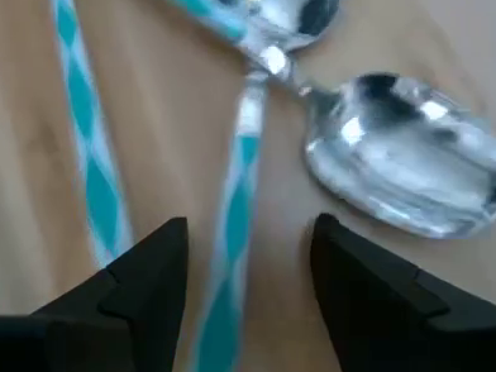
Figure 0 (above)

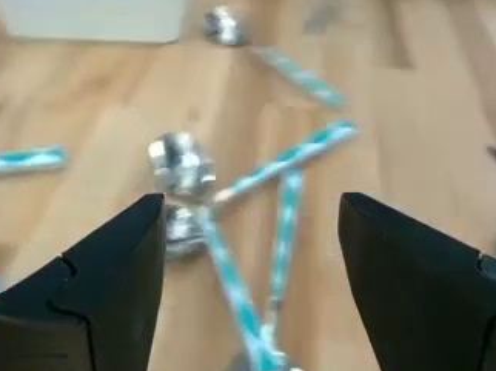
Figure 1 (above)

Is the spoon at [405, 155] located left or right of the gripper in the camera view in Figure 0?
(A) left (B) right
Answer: B
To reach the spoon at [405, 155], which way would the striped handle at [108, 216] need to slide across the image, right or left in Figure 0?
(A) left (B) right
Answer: B
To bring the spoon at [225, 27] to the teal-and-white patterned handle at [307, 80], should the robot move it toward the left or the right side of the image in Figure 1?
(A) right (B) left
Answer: A
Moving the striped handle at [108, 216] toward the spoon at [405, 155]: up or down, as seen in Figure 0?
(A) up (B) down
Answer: A
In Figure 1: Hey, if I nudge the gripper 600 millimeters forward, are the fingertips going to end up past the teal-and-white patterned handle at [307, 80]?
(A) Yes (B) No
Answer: A
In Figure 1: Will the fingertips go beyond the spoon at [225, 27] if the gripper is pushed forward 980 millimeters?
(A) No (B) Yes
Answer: B
